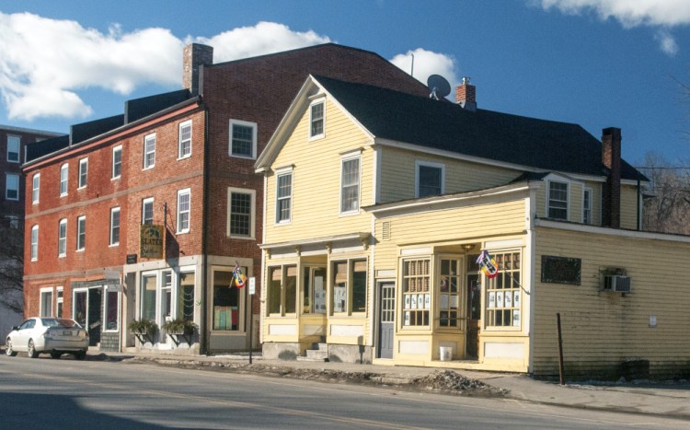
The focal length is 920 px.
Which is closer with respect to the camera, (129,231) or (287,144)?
(287,144)

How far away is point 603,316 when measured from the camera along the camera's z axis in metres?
23.6

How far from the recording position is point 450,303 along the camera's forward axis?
82.7ft

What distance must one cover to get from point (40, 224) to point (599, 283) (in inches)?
1366

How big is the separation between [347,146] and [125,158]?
15.6 meters

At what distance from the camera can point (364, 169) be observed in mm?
28031

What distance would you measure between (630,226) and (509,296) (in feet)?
44.3

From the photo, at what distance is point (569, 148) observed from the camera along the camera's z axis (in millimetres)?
34812

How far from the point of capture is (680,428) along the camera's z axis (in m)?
14.2

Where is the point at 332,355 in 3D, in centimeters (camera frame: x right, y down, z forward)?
(-39, 439, 2869)

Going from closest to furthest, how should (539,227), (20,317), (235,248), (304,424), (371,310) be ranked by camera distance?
1. (304,424)
2. (539,227)
3. (371,310)
4. (235,248)
5. (20,317)

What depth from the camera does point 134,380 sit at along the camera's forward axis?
67.9ft

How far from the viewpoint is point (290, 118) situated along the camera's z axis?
31.6m

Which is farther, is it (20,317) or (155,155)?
(20,317)

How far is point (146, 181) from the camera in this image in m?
39.1

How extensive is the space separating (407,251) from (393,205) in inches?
55.2

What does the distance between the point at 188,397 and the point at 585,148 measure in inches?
919

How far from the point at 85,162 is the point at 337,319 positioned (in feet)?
69.9

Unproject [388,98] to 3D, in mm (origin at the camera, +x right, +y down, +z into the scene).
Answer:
(1514, -4049, 31891)

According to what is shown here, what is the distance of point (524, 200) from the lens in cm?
2231

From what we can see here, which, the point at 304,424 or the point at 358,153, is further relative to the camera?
the point at 358,153

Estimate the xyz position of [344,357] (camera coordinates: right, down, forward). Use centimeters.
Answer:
(-1, 437, 2819)

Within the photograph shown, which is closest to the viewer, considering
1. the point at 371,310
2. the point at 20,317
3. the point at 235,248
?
the point at 371,310
